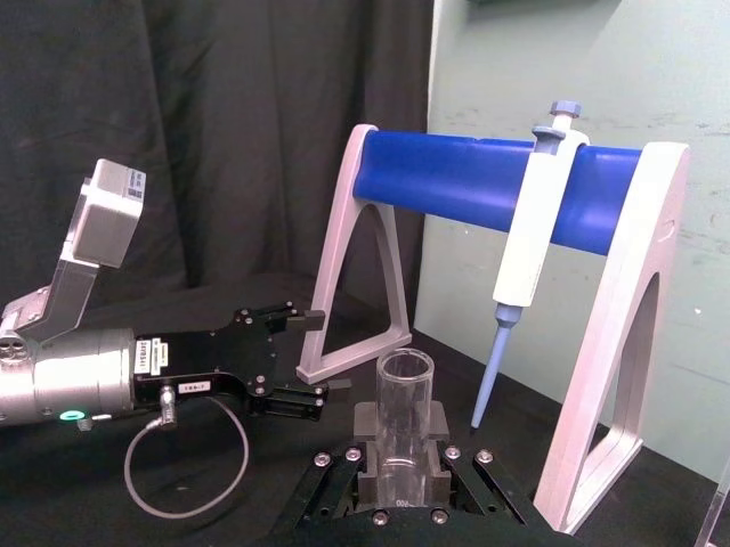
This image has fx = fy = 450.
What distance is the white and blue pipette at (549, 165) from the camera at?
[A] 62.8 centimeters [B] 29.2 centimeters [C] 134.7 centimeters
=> B
